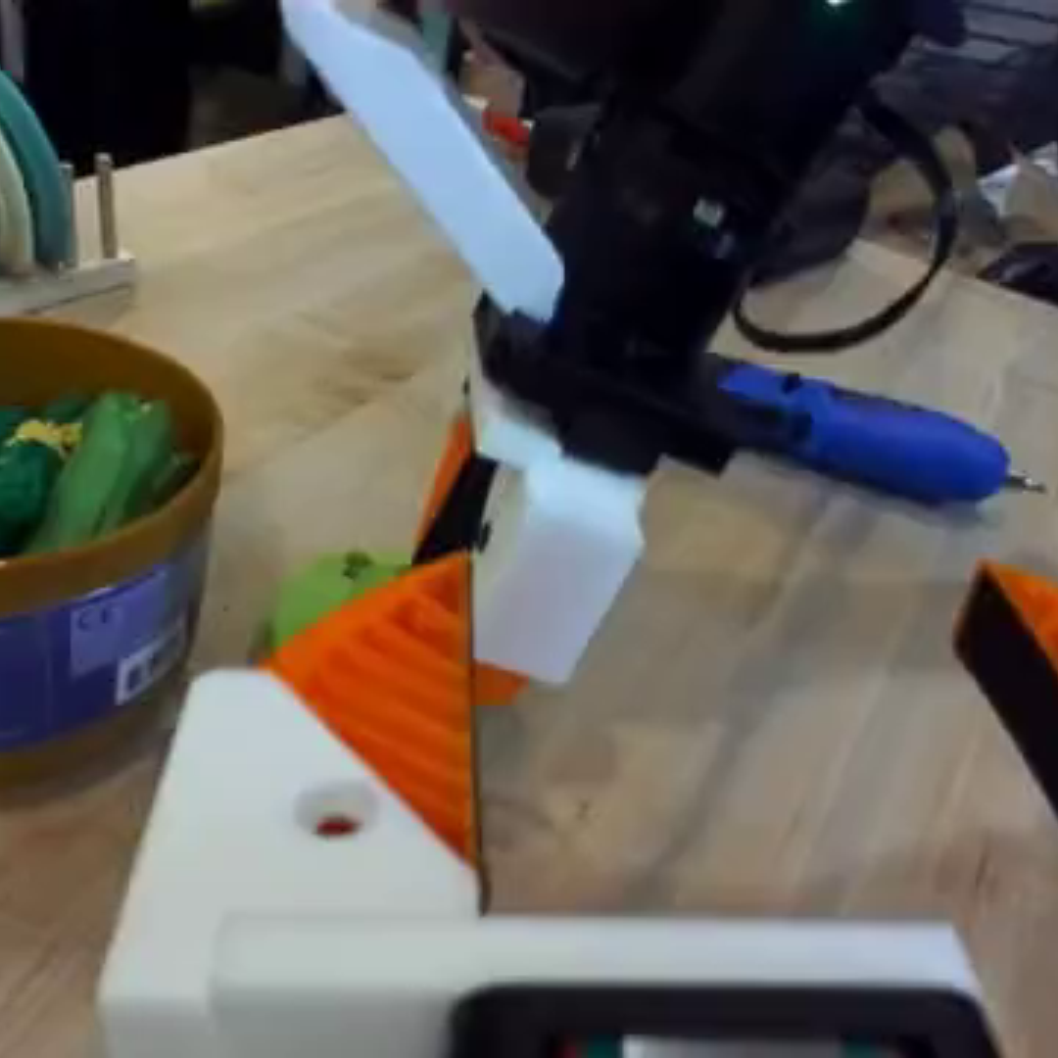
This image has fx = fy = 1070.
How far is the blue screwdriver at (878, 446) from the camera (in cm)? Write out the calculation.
Actual size ≈ 4.7 cm
Opposite edges: (867, 486), (893, 399)
Size in the image = √((893 − 867)² + (486 − 399)²) = 91 px
Depth = focal length × actual size / size in the image = 1070 × 4.7 / 91 = 55.3 cm
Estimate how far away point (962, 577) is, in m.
0.523
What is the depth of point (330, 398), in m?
0.557
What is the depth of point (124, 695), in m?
0.324
